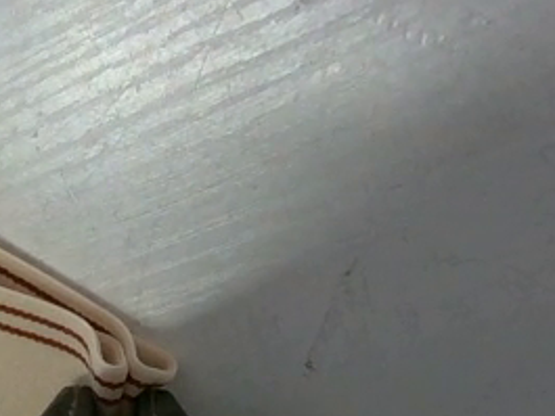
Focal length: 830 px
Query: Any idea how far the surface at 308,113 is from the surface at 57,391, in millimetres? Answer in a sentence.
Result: Going straight from the surface at 308,113 to the surface at 57,391 covers 65 mm.
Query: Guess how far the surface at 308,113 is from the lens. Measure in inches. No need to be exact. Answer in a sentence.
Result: The distance between the lens and the surface at 308,113 is 5 in.
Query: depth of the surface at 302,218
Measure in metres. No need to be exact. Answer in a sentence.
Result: The surface at 302,218 appears at a camera distance of 0.13 m.
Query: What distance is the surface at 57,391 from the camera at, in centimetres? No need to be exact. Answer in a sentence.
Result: Seen from the camera, the surface at 57,391 lies at a depth of 14 cm.
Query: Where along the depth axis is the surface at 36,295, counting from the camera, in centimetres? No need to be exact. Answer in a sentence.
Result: The distance between the lens and the surface at 36,295 is 14 cm.
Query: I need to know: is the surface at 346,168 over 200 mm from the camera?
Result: Nope.
